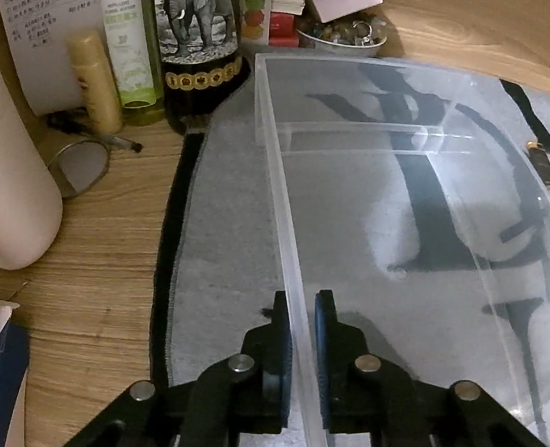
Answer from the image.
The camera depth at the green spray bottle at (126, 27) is 19.6 centimeters.
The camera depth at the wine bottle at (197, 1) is 16.4 centimeters.
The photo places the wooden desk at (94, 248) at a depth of 20.4 centimeters.
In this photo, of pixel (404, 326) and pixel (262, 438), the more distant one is pixel (404, 326).
